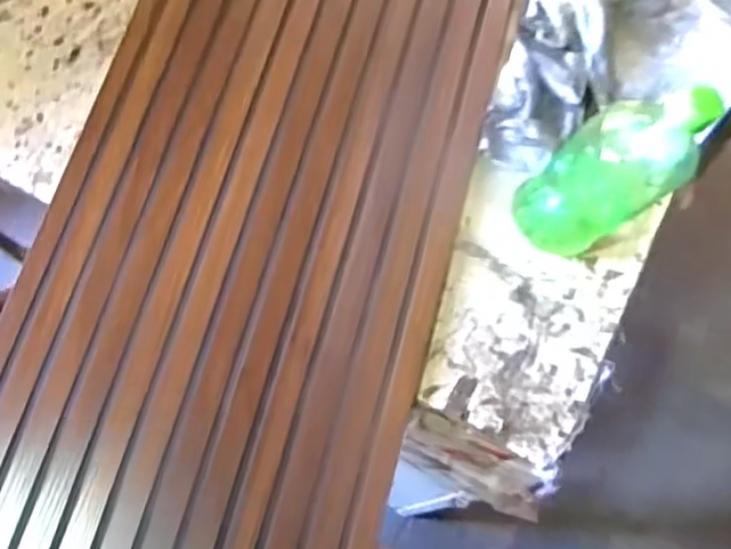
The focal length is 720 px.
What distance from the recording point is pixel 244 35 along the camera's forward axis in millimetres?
725

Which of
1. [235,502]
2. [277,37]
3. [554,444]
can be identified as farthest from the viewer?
[277,37]

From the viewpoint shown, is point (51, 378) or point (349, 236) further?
point (349, 236)

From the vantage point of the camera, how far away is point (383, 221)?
68.0cm

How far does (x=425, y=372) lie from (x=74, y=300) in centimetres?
32.1

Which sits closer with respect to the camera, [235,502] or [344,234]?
[235,502]

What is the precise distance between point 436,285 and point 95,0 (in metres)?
0.466

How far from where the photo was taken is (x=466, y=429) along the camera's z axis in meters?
0.656

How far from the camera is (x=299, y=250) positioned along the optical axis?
66.1cm

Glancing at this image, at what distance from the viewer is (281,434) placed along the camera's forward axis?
0.610 meters

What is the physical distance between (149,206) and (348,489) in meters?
0.312

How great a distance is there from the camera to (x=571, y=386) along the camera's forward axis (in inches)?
26.37

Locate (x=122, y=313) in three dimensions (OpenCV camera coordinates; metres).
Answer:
(-0.219, 0.035, 0.619)

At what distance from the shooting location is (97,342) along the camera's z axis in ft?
1.991

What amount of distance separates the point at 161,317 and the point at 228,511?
0.176 meters

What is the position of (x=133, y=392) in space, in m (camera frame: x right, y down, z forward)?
(-0.203, 0.103, 0.601)

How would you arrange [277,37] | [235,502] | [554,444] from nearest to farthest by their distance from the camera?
[235,502]
[554,444]
[277,37]

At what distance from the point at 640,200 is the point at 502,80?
0.626 feet

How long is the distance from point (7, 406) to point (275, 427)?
230mm

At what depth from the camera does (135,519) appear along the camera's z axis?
1.875 feet

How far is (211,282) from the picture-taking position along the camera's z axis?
0.639 m

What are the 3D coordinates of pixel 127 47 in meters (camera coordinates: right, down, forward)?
(-0.245, -0.231, 0.707)

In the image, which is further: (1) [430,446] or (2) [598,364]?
(1) [430,446]
